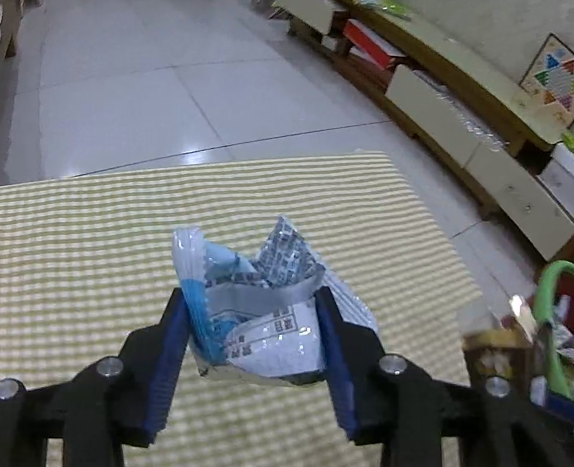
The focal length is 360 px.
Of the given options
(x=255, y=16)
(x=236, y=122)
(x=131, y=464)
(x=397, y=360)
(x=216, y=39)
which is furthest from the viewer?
(x=255, y=16)

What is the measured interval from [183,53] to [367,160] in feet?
4.539

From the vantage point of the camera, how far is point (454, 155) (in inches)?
49.12

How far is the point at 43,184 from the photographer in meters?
0.313

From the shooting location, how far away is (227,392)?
0.246m

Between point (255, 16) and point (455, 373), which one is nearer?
point (455, 373)

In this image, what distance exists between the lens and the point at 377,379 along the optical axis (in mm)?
78

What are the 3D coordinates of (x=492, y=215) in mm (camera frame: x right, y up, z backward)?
(793, 53, -1227)

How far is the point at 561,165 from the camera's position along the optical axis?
37.03 inches

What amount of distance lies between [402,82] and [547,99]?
0.644 metres

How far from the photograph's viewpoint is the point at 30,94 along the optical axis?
107.1 cm

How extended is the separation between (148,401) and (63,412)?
0.066 ft

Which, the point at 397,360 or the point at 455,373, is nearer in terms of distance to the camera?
the point at 397,360

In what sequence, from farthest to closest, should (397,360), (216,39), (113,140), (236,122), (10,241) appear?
(216,39) > (236,122) > (113,140) > (10,241) > (397,360)

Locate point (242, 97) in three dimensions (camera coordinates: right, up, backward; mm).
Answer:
(-170, 530, -1331)

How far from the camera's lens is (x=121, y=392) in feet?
0.228

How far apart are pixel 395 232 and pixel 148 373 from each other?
0.356m

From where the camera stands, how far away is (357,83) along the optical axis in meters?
1.590

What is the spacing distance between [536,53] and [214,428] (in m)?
1.654

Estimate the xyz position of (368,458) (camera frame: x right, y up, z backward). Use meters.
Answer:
(0.066, -0.174, -0.236)

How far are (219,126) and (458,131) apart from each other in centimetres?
87.2

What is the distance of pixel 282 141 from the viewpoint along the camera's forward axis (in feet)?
3.942

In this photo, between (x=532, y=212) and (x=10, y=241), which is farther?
(x=532, y=212)
